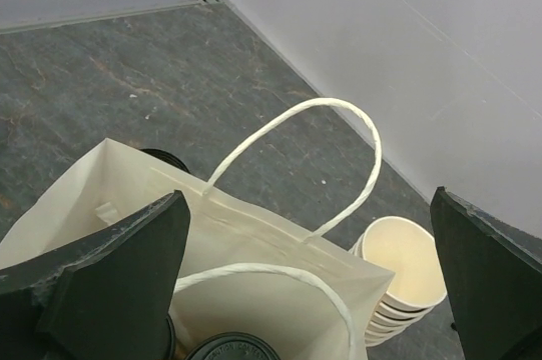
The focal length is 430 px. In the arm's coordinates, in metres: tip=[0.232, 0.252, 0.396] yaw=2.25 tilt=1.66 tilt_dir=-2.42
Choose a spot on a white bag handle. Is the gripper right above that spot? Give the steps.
White bag handle: at (299, 106)
Spot straight below the gripper: below the image
Gap right in the image ≈ 0.013 m
Gap up in the image ≈ 0.119 m
Image right, in the arm's axes = (cos(yaw), sin(yaw)) = (cos(2.25), sin(2.25)) = (-0.628, 0.778)
Image up, in the arm's axes = (-sin(yaw), cos(yaw)) = (-0.778, -0.628)
Move = gap right × image right + gap up × image up = 0.013 × (-0.628, 0.778) + 0.119 × (-0.778, -0.628) = (-0.101, -0.065) m
New position = tip + move = (0.232, 0.252) + (-0.101, -0.065) = (0.131, 0.187) m
Length of the move = √((-0.101)² + (-0.065)²) = 0.120 m
Lined up (within 0.02 m)? 0.120 ≥ 0.02, so no
